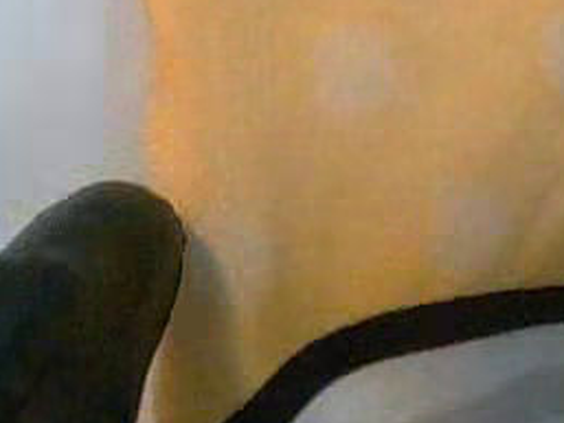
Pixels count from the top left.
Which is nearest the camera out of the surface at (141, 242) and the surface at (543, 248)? the surface at (141, 242)
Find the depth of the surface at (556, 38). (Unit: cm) about 10.9cm
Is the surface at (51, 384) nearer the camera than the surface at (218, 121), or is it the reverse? the surface at (51, 384)
